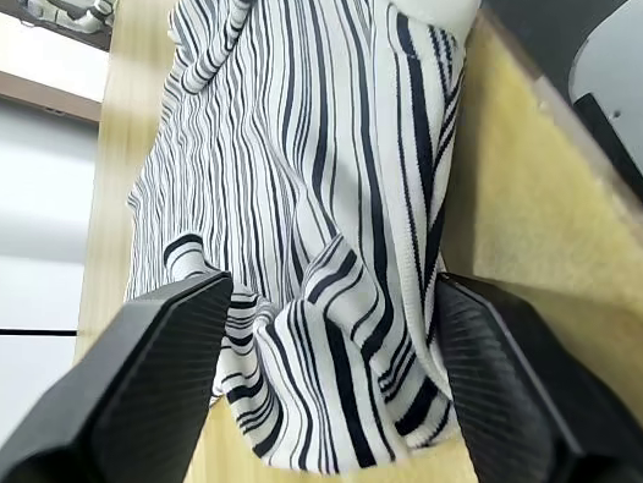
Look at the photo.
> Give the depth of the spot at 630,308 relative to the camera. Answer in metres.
Roughly 0.065 meters.
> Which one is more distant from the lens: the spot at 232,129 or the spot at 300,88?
The spot at 232,129 is farther.
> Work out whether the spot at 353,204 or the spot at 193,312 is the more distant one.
Farther: the spot at 353,204
